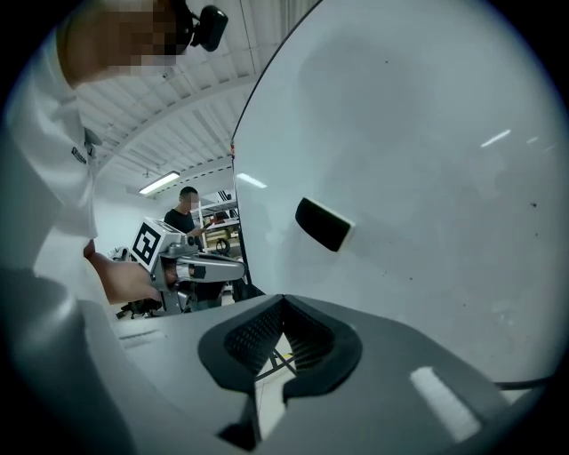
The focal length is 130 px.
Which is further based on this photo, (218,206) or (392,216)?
(218,206)

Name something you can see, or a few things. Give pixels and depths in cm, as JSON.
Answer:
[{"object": "eraser", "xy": [323, 224], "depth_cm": 24.4}]

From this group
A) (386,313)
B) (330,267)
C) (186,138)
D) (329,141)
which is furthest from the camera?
(186,138)

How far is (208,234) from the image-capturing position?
2349mm

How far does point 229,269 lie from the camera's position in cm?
19.9

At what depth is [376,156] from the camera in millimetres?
160

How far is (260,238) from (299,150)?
0.357 metres

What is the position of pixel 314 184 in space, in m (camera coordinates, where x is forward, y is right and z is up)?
(0.264, 0.057, 0.087)

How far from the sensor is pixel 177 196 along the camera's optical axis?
9.252 feet

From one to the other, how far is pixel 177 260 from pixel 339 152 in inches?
12.79

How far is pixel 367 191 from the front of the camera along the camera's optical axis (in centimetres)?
18.0

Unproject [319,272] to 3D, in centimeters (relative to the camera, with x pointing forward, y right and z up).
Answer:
(28.1, 7.3, -10.0)

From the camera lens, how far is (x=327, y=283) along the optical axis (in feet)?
0.871

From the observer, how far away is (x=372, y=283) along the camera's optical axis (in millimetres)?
186

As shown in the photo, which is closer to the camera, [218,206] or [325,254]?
[325,254]

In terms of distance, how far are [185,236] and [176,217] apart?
1128mm

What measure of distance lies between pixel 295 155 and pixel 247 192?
1.149 ft

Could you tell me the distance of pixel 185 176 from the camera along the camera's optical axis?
100.55 inches
